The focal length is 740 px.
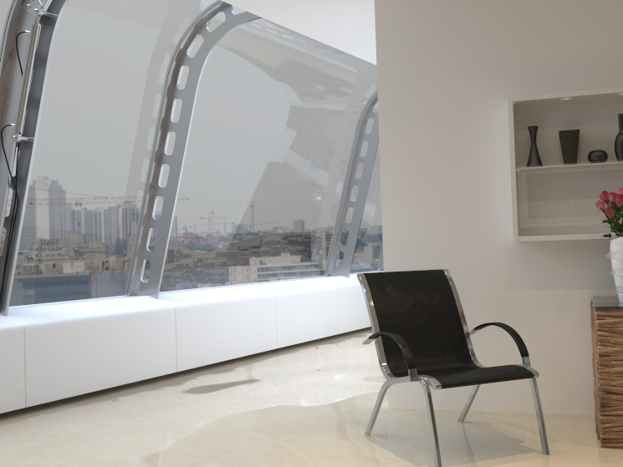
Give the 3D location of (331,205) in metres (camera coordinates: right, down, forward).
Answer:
(0.26, -0.36, 9.48)

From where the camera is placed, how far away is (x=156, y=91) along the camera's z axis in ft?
21.4

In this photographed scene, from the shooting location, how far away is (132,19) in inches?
236

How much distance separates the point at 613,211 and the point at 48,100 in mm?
4103

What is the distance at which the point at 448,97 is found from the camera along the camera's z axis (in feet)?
16.3

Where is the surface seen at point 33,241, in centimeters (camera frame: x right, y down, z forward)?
(-217, 6, 588)

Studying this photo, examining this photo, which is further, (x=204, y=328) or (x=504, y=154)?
(x=204, y=328)

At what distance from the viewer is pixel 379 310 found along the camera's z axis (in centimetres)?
436

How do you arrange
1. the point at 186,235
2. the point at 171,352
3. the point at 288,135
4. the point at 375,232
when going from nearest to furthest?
the point at 171,352, the point at 186,235, the point at 288,135, the point at 375,232

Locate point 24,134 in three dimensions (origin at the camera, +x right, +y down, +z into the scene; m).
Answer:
(-2.03, -0.70, 5.33)

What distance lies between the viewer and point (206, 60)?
6.45 meters

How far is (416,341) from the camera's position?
4345 millimetres

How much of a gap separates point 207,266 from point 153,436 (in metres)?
3.28

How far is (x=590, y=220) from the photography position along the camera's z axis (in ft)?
14.7

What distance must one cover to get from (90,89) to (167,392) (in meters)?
2.49

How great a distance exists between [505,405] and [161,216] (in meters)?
3.47

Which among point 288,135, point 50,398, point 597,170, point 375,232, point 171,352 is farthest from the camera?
point 375,232

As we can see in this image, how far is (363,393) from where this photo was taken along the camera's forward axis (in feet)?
18.5

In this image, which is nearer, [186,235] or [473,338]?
[473,338]

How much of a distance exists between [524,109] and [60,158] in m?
3.55

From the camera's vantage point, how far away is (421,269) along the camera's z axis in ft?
16.4

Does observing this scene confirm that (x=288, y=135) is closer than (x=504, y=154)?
No

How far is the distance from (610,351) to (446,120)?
188 cm
